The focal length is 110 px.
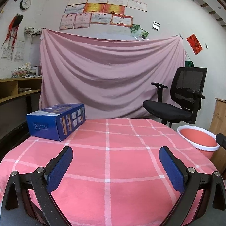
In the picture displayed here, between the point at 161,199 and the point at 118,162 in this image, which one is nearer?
the point at 161,199

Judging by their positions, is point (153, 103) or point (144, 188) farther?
point (153, 103)

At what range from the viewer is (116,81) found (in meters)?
1.146

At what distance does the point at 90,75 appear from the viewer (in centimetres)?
108.7

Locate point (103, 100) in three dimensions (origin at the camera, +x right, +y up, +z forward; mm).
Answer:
(-105, 141, 1173)

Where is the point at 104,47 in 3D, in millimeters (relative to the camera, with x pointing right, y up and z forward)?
(-92, 729, 1033)

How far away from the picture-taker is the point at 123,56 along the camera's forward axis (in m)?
1.091

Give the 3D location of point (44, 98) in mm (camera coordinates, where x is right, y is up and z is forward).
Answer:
(-768, 170, 1008)

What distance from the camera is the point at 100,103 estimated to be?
3.859 feet

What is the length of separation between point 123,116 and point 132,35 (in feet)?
3.386

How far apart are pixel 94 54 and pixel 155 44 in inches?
30.76

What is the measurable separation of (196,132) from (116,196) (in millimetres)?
649

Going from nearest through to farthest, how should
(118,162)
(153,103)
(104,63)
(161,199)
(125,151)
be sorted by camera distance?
(161,199), (118,162), (125,151), (153,103), (104,63)

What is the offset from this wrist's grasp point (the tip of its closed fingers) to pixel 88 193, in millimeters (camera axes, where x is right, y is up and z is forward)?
(-43, -90, 5)

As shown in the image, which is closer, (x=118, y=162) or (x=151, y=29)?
(x=118, y=162)

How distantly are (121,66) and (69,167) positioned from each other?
3.807 feet

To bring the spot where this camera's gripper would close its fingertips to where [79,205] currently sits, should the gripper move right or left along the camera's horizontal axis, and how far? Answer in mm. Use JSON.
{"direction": "left", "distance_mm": 53}

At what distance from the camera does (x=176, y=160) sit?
75mm

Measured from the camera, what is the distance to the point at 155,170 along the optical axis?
0.183m

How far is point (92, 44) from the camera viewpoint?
1007mm

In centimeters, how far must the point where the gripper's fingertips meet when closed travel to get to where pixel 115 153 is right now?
13.1

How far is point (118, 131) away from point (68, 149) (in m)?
0.286

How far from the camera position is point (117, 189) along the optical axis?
14.4cm

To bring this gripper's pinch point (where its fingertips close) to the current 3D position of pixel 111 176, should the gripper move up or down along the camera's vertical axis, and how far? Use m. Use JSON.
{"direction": "down", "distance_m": 0.079}

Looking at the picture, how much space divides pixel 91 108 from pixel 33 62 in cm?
100.4

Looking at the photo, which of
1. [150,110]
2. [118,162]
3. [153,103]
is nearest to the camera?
[118,162]

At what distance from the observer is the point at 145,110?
126.0cm
